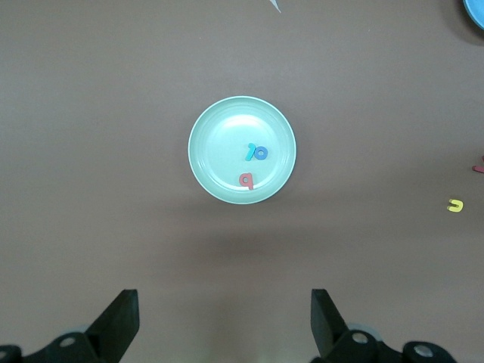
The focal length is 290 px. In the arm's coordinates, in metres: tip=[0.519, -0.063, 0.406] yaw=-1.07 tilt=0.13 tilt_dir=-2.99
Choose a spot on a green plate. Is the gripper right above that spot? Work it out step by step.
Green plate: pixel (243, 141)
Going straight down, the gripper lands at: (248, 173)
Offset right in the image ≈ -0.009 m
Offset up in the image ≈ 0.059 m
Image right, in the arm's axes = (cos(yaw), sin(yaw)) = (cos(-1.07), sin(-1.07)) = (0.480, -0.877)
Image up, in the arm's axes = (-sin(yaw), cos(yaw)) = (0.877, 0.480)
Move = offset right × image right + offset up × image up = -0.009 × (0.480, -0.877) + 0.059 × (0.877, 0.480) = (0.047, 0.036) m
Target = tip + move = (0.519, -0.063) + (0.047, 0.036) = (0.566, -0.027) m
Length of the move = √(0.047² + 0.036²) = 0.059 m
Lined up (within 0.02 m)? 0.059 ≥ 0.02, so no
